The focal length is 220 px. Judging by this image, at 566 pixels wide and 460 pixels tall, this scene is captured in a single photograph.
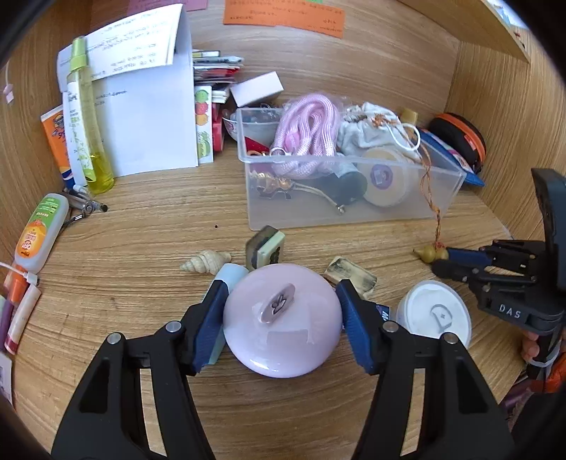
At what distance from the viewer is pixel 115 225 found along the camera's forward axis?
0.589 ft

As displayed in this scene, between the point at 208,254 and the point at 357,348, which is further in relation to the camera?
the point at 208,254

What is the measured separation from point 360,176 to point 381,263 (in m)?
0.08

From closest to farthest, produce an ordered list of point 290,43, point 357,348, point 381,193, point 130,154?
1. point 357,348
2. point 381,193
3. point 130,154
4. point 290,43

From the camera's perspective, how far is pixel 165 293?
0.14 metres

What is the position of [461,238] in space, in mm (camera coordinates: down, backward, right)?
(13, -223, 241)

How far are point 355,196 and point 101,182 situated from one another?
309 mm

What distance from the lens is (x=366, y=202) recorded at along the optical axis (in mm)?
197

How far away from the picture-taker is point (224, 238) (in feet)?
0.61

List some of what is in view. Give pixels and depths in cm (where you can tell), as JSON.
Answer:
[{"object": "table", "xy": [141, 226], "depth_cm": 18.4}, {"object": "round pink compact", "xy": [283, 320], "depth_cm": 8.9}, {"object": "small lotion bottle", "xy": [42, 232]}, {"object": "white round lid", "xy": [433, 313], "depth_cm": 11.4}, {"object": "tall yellow spray bottle", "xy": [86, 120]}, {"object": "stamp blocks", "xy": [265, 247], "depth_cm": 13.9}]

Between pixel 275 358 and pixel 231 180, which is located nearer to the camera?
pixel 275 358

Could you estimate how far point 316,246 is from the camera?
0.625 ft

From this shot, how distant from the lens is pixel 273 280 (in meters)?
0.10

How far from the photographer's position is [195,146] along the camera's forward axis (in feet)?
0.84

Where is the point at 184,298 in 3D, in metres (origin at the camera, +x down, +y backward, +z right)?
(0.050, -0.139, -0.071)

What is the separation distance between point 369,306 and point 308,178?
106mm

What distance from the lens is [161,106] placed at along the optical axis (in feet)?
0.68

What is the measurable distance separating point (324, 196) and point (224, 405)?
6.74 inches
